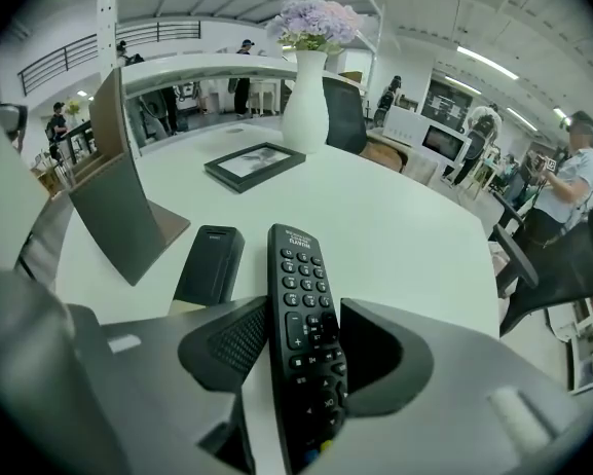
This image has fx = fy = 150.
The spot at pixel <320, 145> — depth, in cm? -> 30.1 centimetres
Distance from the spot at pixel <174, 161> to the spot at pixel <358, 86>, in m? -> 1.579 metres
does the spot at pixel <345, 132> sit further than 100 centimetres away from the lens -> no
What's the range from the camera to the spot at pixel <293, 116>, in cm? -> 26.2 centimetres
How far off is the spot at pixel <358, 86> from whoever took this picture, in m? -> 0.964 metres
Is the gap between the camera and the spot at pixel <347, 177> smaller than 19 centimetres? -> no
